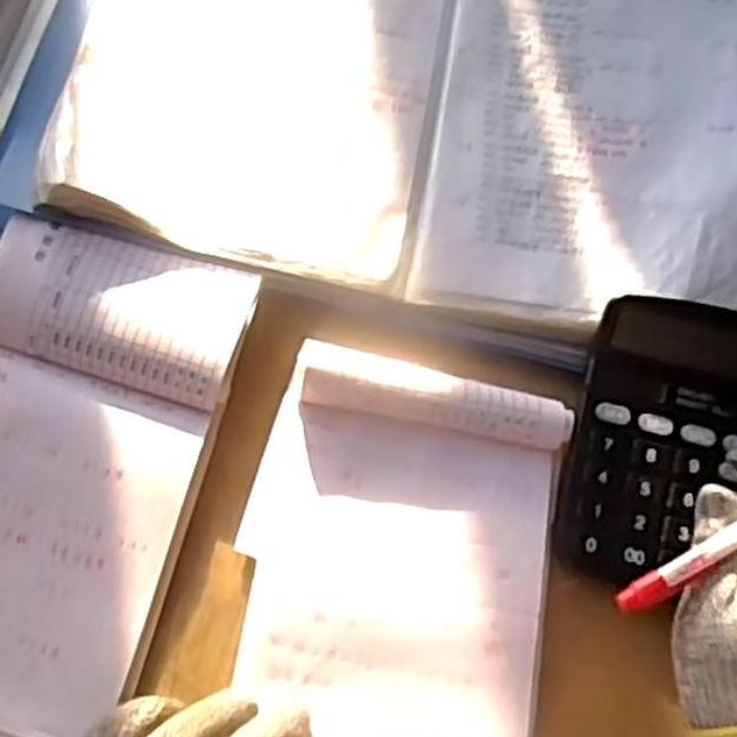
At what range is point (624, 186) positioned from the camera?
1.712ft

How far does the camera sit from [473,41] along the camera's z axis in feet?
1.758

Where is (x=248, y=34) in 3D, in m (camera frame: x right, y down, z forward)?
(-0.074, -0.208, 0.536)

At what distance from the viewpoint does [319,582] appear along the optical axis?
17.54 inches

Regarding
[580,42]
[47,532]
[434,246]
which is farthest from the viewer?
[580,42]

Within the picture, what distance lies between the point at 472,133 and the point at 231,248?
15.7 centimetres

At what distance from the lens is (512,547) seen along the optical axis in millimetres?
460

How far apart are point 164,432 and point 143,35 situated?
0.247 meters

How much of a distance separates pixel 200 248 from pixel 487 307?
0.517 ft

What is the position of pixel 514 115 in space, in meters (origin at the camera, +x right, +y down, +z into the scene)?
(0.083, -0.148, 0.525)

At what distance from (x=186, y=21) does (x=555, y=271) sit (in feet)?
0.881

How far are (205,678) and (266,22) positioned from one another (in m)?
0.382

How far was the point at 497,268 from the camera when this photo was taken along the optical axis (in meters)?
0.497

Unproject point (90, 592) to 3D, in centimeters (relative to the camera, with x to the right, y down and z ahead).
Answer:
(-13.7, 11.0, 43.1)

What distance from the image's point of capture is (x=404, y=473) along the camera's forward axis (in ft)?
1.527

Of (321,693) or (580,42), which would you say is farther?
(580,42)

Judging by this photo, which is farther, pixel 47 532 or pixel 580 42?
pixel 580 42

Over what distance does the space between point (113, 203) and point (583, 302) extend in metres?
0.257

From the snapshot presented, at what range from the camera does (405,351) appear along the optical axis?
48.2cm

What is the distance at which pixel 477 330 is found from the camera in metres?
0.490

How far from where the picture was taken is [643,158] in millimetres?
528

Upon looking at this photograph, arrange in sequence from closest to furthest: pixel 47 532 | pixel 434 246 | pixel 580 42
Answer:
1. pixel 47 532
2. pixel 434 246
3. pixel 580 42
